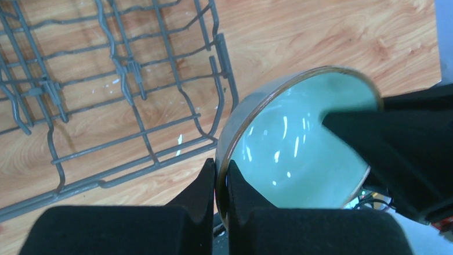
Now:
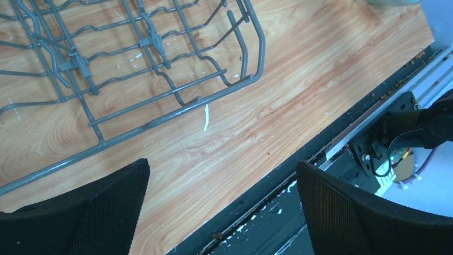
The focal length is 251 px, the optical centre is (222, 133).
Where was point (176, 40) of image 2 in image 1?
[158, 67]
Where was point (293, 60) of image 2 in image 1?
hidden
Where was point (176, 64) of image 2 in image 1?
[154, 93]
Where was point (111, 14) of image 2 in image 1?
[91, 35]
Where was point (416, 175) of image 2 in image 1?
hidden
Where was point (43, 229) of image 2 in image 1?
on the gripper
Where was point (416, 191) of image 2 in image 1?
hidden
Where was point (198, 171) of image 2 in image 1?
[163, 198]
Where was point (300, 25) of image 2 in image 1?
[297, 57]
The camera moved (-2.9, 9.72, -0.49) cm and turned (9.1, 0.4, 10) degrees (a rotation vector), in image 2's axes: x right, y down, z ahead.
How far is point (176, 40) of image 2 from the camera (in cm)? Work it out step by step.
Match in image 1: (158, 67)
Lens distortion: small
Corrected for the turn = (158, 67) rotated by (-9.1, -0.4, -10) degrees = (151, 120)
Disparity in y = 120 - 40 = 80 px
Pixels from centre = 120 - 133 = -13 px
Depth = (focal length × move down - pixels from centre × move ahead) / disparity = (251 × 9.72 - (-13) × (-0.49)) / 80 = (2439.72 - 6.37) / 80 = 2433.35 / 80 = 30.4 cm
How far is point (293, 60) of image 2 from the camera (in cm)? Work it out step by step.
Match in image 1: hidden, so can't triangulate
Depth by eye ≈ 37.7 cm
